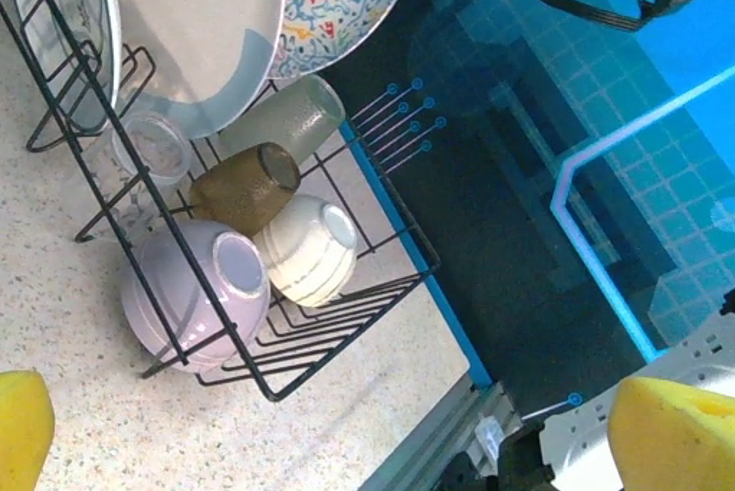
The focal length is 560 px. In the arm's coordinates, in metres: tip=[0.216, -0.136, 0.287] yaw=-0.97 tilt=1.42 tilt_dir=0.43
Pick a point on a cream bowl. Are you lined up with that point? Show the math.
Cream bowl: at (308, 248)
Where the gripper would land if lowered vertically: below the image
Offset right in the image ≈ 0.188 m
Offset up in the image ≈ 0.313 m
Image right, in the arm's axes = (cos(yaw), sin(yaw)) = (cos(-0.97), sin(-0.97)) = (0.565, -0.825)
Image up, in the arm's axes = (-sin(yaw), cos(yaw)) = (0.825, 0.565)
Move = offset right · image right + offset up · image up = 0.188 · (0.565, -0.825) + 0.313 · (0.825, 0.565) = (0.364, 0.022) m
New position = tip + move = (0.216, -0.136) + (0.364, 0.022) = (0.580, -0.114) m
Length of the move = √(0.364² + 0.022²) = 0.365 m
Lined up (within 0.02 m)? 0.365 ≥ 0.02, so no
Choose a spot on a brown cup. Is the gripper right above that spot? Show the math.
Brown cup: at (245, 183)
Where the gripper would land if lowered vertically: below the image
Offset right in the image ≈ 0.101 m
Offset up in the image ≈ 0.317 m
Image right, in the arm's axes = (cos(yaw), sin(yaw)) = (cos(-0.97), sin(-0.97)) = (0.565, -0.825)
Image up, in the arm's axes = (-sin(yaw), cos(yaw)) = (0.825, 0.565)
Move = offset right · image right + offset up · image up = 0.101 · (0.565, -0.825) + 0.317 · (0.825, 0.565) = (0.319, 0.096) m
New position = tip + move = (0.216, -0.136) + (0.319, 0.096) = (0.535, -0.040) m
Length of the move = √(0.319² + 0.096²) = 0.333 m
Lined up (within 0.02 m)? 0.333 ≥ 0.02, so no
